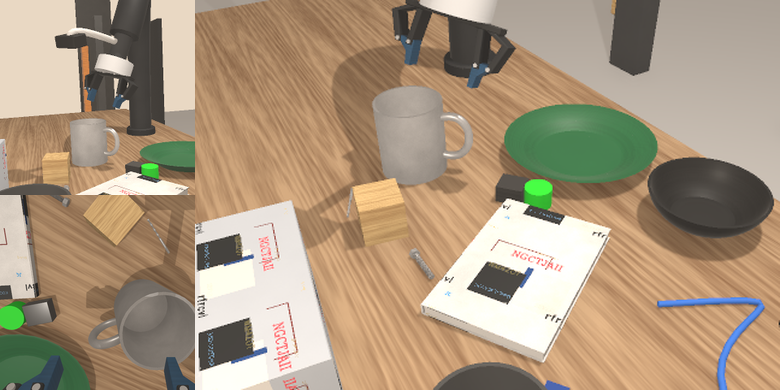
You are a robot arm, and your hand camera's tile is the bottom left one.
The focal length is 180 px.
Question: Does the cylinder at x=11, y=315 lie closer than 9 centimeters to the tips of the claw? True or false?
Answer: False

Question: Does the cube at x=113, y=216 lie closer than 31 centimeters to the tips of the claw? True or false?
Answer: True

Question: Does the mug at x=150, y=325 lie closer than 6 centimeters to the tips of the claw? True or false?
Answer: False

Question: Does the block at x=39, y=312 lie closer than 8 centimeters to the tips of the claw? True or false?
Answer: False

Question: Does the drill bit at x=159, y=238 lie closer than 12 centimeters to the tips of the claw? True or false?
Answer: False

